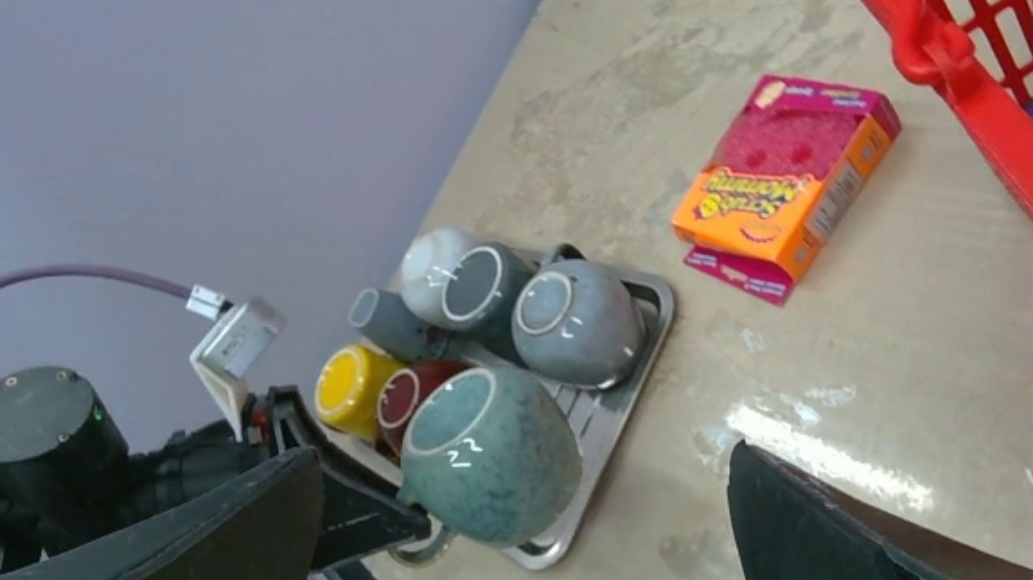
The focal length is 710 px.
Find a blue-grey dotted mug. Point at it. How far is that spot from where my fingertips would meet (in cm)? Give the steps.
Where the fingertips would meet: at (523, 458), depth ≈ 14.9 cm
Blue-grey dotted mug: at (489, 456), depth ≈ 41.4 cm
Ahead = object depth - fingertip depth = 41.4 - 14.9 = 26.5 cm
Right of the fingertips ≈ -2.2 cm
Down from the fingertips ≈ 3.1 cm
Straight-line distance = √(ahead² + right² + down²) = √(26.5² + (-2.2)² + 3.1²) = 26.8 cm
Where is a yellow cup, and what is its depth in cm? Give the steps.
Location: (349, 385)
Edges: (339, 428), (369, 349)
Apparent span = √((369 - 339)² + (428 - 349)²) = 85 px
Physical span ≈ 8.2 cm
Depth = focal length · physical span / apparent span = 710 · 8.2 / 85 = 68.5 cm
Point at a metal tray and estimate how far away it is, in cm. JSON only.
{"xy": [597, 412], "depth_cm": 58.0}
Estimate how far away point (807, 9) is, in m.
0.585
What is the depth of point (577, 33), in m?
0.793
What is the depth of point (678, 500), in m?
0.506
